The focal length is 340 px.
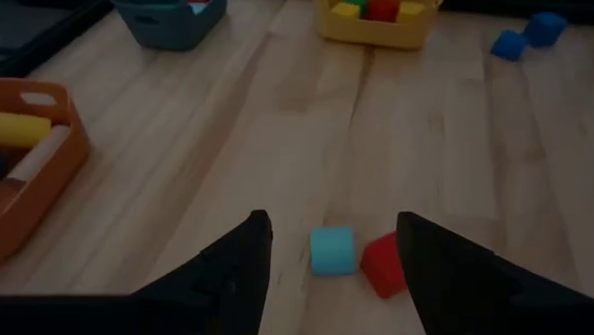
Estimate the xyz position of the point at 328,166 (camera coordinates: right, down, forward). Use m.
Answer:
(0.028, 0.000, 0.302)

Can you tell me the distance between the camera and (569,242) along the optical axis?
0.245m

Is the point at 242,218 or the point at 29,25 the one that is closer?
the point at 242,218

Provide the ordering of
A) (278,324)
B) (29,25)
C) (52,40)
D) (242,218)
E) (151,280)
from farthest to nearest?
(29,25), (52,40), (242,218), (151,280), (278,324)

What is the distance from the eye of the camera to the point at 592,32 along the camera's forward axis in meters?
0.434

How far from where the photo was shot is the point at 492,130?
0.324 metres

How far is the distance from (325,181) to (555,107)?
260mm

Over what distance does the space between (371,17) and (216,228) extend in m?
0.332

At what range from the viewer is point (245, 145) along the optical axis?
32.2cm

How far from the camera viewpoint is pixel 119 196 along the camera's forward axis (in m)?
0.290

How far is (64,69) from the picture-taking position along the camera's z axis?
41.6 cm

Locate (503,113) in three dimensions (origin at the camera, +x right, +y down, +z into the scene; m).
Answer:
(0.210, -0.055, 0.339)

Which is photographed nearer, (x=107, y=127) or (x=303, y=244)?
(x=303, y=244)

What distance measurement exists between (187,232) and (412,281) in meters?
0.208

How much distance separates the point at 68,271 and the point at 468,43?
480 mm

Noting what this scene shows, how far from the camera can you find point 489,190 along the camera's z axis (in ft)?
0.914

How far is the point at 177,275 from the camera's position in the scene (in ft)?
0.215

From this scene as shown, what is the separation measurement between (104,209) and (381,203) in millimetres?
225

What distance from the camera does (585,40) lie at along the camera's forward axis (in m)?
0.422

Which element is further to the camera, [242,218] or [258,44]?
[258,44]

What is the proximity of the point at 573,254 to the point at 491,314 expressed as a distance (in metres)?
0.246

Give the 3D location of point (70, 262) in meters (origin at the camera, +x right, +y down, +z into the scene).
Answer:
(-0.165, 0.070, 0.252)

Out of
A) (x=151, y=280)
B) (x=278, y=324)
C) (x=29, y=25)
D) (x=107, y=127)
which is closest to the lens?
(x=278, y=324)
